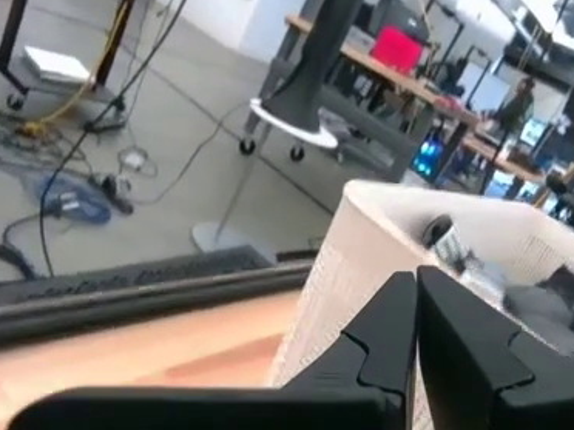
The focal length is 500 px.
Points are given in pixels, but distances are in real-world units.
Measure how far the spot at pixel (420, 221) and the spot at pixel (548, 267) are from each other.
=> 22.4 cm
What distance is the spot at pixel (523, 429) from the camera at?
=> 4.9 cm
Need depth of the spot at pixel (432, 227) from the camera.
=> 33.1 cm
